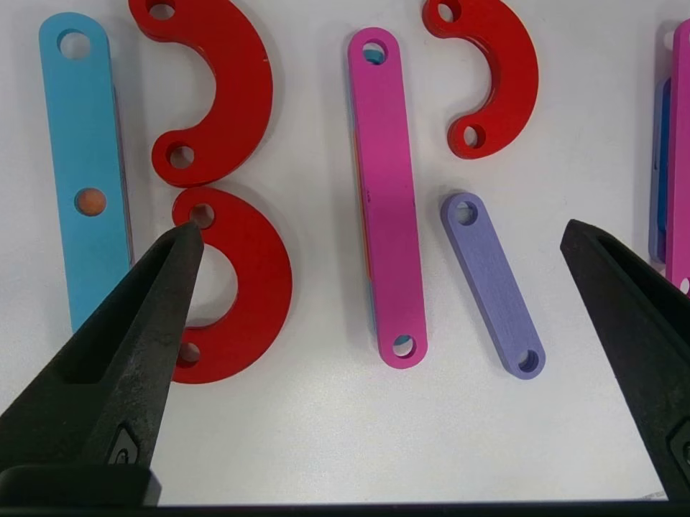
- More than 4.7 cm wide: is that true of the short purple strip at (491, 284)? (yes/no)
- no
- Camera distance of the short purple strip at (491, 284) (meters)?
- Maybe 0.195 m.
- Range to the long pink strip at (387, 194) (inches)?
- The camera is 7.1 in from the long pink strip at (387, 194).
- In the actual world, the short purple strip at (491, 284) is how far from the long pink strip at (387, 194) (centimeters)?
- 6.0 cm
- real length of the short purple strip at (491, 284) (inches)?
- 3.5 in, roughly.
